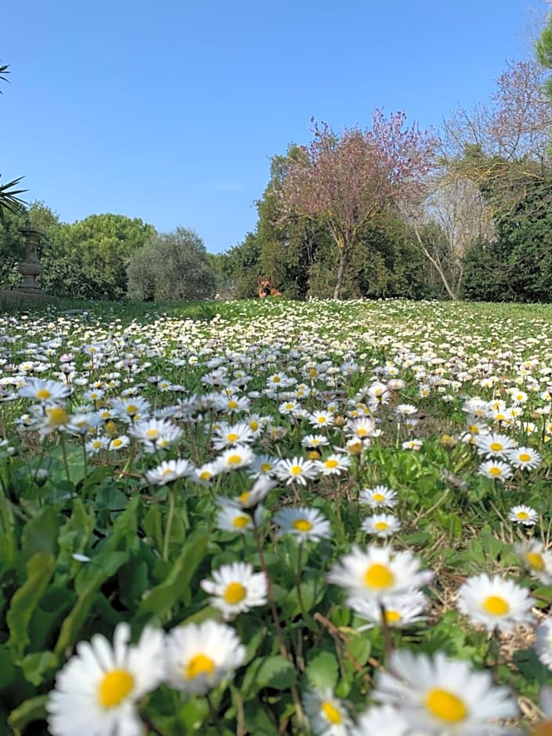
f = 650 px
The point at (x=128, y=528) and the white daisy flower located at (x=378, y=572) sit about 11.2 cm from each other.
From the viewpoint of this photo, the green leaf located at (x=88, y=595) is 19.8 cm away.
Of the point at (x=241, y=600) and the flower stem located at (x=168, y=523), the one in front from the camera's view is the point at (x=241, y=600).
Along the camera's viewing axis, the broad green leaf located at (x=28, y=599) is 20.3 cm out.
The camera is separated from the white daisy flower located at (x=378, y=572) by 17.7 cm.
In this photo, of the point at (x=63, y=553) and the point at (x=506, y=599), the one closer to the camera is the point at (x=506, y=599).
The green leaf located at (x=88, y=595) and the broad green leaf located at (x=28, y=599) are 2.1 cm apart.
